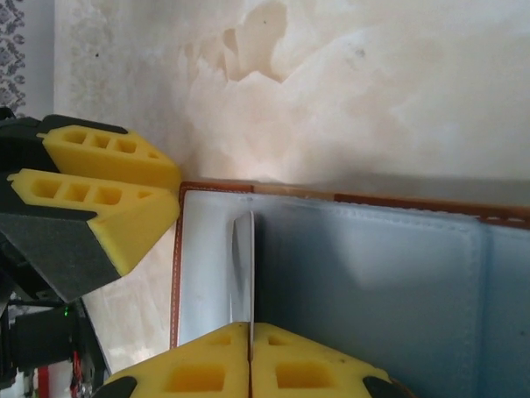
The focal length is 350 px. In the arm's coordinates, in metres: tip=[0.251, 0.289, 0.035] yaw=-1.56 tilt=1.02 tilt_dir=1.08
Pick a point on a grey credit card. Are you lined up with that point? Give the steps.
Grey credit card: at (243, 259)
Spot straight below the gripper: (303, 325)
Offset right in the image ≈ -0.025 m
Offset up in the image ≈ 0.017 m
Image right, in the arm's axes = (cos(yaw), sin(yaw)) = (cos(-1.56), sin(-1.56)) = (0.011, -1.000)
Image up, in the arm's axes = (-sin(yaw), cos(yaw)) = (1.000, 0.011)
Move = offset right × image right + offset up × image up = -0.025 × (0.011, -1.000) + 0.017 × (1.000, 0.011) = (0.017, 0.025) m
Target = tip + move = (0.251, 0.289) + (0.017, 0.025) = (0.268, 0.314) m
Distance to move = √(0.017² + 0.025²) = 0.030 m
Lined up (within 0.02 m)? 0.030 ≥ 0.02, so no
